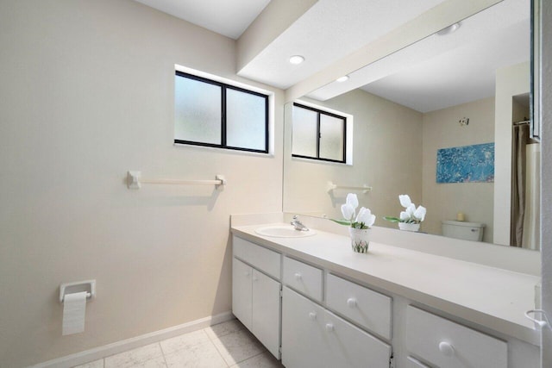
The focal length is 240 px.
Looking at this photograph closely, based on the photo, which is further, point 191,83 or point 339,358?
point 191,83

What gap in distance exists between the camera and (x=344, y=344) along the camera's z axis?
106 cm

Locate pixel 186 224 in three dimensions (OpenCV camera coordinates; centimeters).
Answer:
(-70, 32, 190)

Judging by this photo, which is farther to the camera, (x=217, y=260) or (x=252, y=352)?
(x=217, y=260)

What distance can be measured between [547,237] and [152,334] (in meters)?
2.19

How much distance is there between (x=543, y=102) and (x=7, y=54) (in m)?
2.34

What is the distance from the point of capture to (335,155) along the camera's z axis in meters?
1.94

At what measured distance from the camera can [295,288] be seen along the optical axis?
4.46 feet

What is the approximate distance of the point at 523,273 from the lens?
1.00 meters

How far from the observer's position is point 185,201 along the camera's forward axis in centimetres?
189

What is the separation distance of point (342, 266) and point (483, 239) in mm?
687

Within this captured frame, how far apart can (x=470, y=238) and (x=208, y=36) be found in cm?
228

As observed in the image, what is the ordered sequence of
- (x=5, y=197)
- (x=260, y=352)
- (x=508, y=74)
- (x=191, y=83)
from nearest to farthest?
1. (x=508, y=74)
2. (x=5, y=197)
3. (x=260, y=352)
4. (x=191, y=83)

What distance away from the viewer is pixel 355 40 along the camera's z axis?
1575mm

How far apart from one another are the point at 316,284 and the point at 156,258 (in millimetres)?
1230

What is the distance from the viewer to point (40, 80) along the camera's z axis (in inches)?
56.5

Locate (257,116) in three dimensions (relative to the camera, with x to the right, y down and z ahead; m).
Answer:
(-0.18, -0.66, 2.36)

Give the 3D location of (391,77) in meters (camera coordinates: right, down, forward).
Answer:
(0.74, -0.68, 1.54)

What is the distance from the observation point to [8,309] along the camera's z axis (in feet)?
4.52

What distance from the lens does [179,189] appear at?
73.3 inches

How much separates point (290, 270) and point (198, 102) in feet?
5.10

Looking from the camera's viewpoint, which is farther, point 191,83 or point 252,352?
point 191,83

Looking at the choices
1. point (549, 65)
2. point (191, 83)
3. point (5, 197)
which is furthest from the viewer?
point (191, 83)
